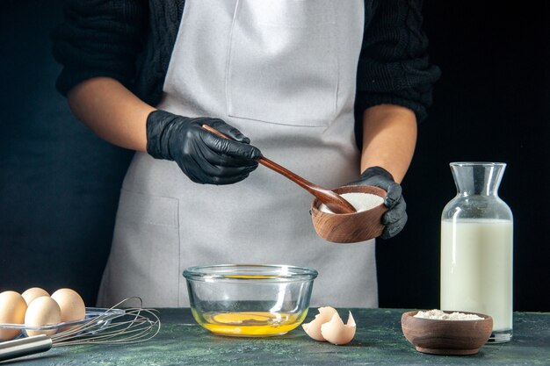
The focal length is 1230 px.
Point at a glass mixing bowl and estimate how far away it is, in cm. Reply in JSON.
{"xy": [249, 297], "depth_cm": 154.7}
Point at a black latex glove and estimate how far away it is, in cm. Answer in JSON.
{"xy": [201, 147], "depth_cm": 190.4}
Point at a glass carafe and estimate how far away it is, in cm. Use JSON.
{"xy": [479, 247], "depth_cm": 153.6}
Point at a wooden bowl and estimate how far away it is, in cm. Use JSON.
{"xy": [446, 333], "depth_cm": 143.0}
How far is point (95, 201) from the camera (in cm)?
244.0
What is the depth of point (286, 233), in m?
2.09
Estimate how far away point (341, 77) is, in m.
2.10
